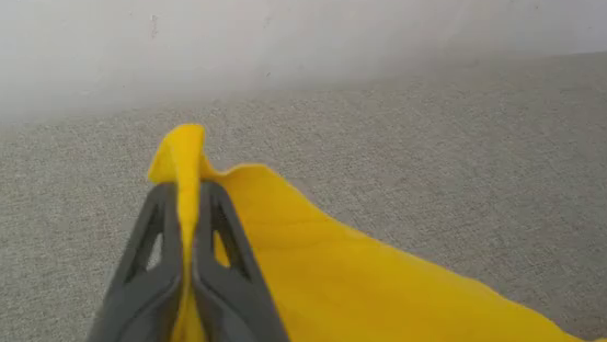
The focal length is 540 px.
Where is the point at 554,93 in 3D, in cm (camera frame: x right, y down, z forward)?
(19.1, -6.1, 45.5)

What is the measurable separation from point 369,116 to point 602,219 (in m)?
0.14

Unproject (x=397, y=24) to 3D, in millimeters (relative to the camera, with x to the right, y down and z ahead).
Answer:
(91, -144, 549)

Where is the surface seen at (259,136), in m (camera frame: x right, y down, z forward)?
(-0.028, -0.022, 0.343)

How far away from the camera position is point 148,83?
1.539ft

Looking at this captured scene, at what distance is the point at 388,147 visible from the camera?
0.36 meters

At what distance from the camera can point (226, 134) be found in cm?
33.8

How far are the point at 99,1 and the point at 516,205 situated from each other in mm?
314

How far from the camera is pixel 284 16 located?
18.84 inches

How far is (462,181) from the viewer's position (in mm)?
349

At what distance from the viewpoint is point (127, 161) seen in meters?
0.30

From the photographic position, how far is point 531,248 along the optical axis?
321 mm

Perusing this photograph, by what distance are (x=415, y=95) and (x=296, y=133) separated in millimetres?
108

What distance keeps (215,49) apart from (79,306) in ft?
0.96

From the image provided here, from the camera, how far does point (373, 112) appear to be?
0.39m

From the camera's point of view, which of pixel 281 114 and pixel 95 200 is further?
pixel 281 114

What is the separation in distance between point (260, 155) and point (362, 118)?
8.4cm

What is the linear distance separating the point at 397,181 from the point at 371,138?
4.0 centimetres

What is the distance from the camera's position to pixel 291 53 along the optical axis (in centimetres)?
51.7
